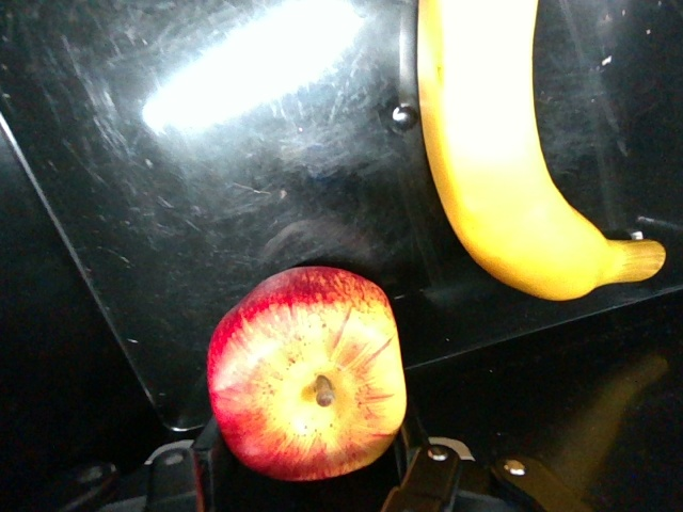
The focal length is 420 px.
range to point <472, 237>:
15 cm
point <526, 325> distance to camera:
19 cm
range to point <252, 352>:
12 cm
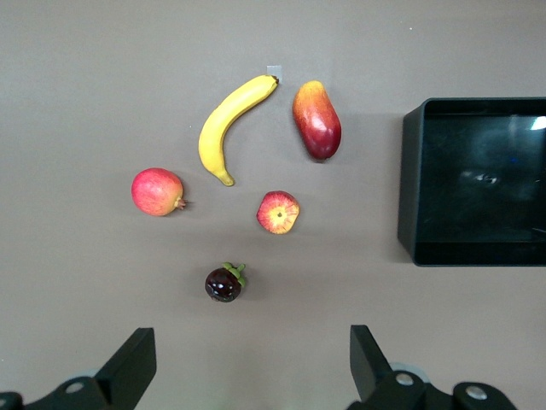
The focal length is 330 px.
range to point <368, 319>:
61 cm
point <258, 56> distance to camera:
53 cm
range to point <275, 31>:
52 cm
